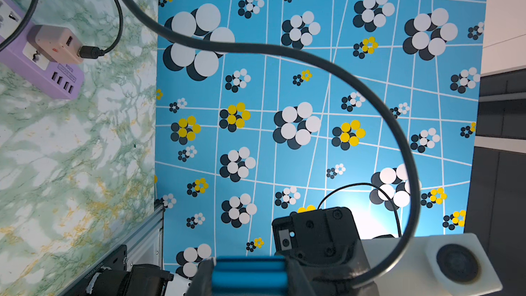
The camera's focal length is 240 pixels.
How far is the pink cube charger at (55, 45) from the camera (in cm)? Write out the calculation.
Physical size: about 4.3 cm
Endpoints: (53, 61), (58, 26)
Size in the image = sqrt((58 - 53)^2 + (61 - 26)^2) = 35 px
Distance = focal length * physical size / size in the image = 240 * 4.3 / 35 = 29.5 cm
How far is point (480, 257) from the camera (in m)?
0.152
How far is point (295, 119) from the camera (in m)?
0.760
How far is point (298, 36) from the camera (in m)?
0.735
